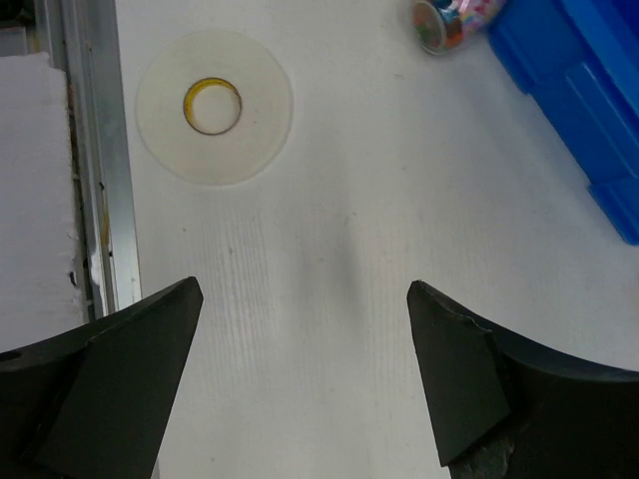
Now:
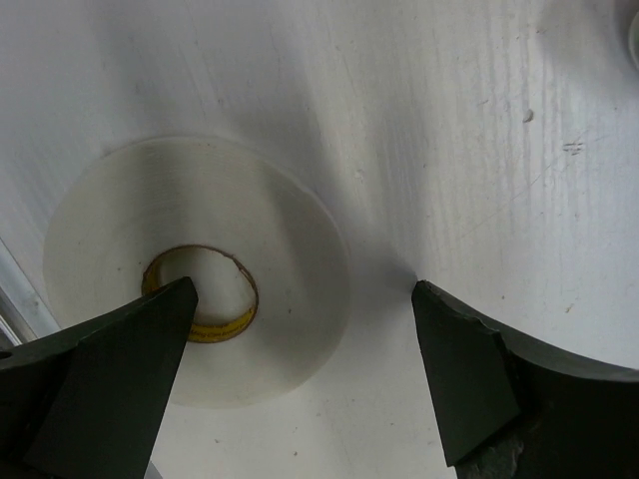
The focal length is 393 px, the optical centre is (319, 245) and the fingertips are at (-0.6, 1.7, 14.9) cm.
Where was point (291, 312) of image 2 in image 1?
[255, 123]
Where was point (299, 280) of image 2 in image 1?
[263, 104]
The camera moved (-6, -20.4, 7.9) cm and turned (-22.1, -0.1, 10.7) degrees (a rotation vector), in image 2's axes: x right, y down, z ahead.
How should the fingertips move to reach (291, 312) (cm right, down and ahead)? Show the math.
Match in image 1: (255, 123)
Lens distortion: small
With the camera's turn undone = (255, 123) rotated by (22.1, 0.1, -10.7) degrees = (199, -57)
Shift in y = -57 − 312 = -369 px
Pixels from centre = -57 − 245 = -302 px
Depth = (focal length × move down − pixels from centre × move ahead) ÷ shift = (393 × (-20.4) − (-302) × 7.9) ÷ (-369) = (-8017.2 − (-2385.8)) ÷ (-369) = -5631.4 ÷ (-369) = 15.3 cm
Right of the camera = (x − centre x) × depth ÷ focal length = (291 − 319) × 15.3 ÷ 393 = -1.1 cm
Down from the camera = (y − centre y) × depth ÷ focal length = (312 − 245) × 15.3 ÷ 393 = 2.6 cm
Offset = (right, down, depth) − fingertips = (-1.1, 2.6, 15.3) − (-0.6, 1.7, 14.9) = (-0.5, 0.9, 0.4) cm
Is that point where the fingertips would close? yes
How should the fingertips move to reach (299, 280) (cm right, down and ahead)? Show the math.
Match in image 1: (263, 104)
Lens distortion: small
With the camera's turn undone = (263, 104) rotated by (22.1, 0.1, -10.7) degrees = (201, -87)
Shift in y = -87 − 280 = -367 px
Pixels from centre = -87 − 245 = -332 px
Depth = (focal length × move down − pixels from centre × move ahead) ÷ shift = (393 × (-20.4) − (-332) × 7.9) ÷ (-367) = (-8017.2 − (-2622.8)) ÷ (-367) = -5394.4 ÷ (-367) = 14.7 cm
Right of the camera = (x − centre x) × depth ÷ focal length = (299 − 319) × 14.7 ÷ 393 = -0.7 cm
Down from the camera = (y − centre y) × depth ÷ focal length = (280 − 245) × 14.7 ÷ 393 = 1.3 cm
Offset = (right, down, depth) − fingertips = (-0.7, 1.3, 14.7) − (-0.6, 1.7, 14.9) = (-0.1, -0.4, -0.2) cm
Is that point where the fingertips would close? yes
